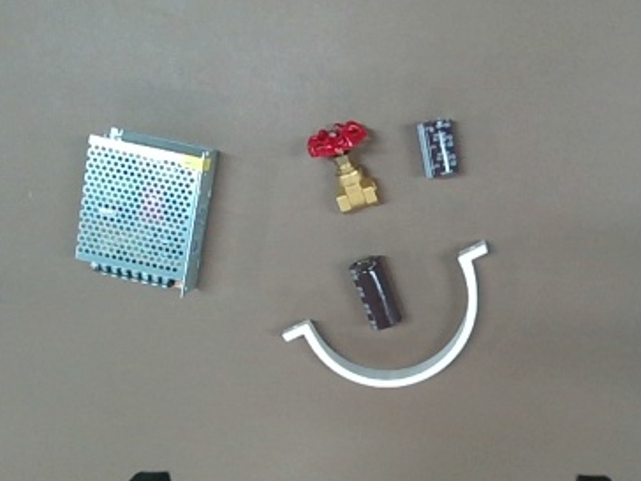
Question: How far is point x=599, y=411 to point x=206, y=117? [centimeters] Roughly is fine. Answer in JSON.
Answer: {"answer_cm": 45}

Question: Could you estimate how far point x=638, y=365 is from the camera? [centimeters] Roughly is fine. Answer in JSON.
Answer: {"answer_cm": 60}

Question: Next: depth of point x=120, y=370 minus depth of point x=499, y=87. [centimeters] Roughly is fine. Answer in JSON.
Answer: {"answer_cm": 10}

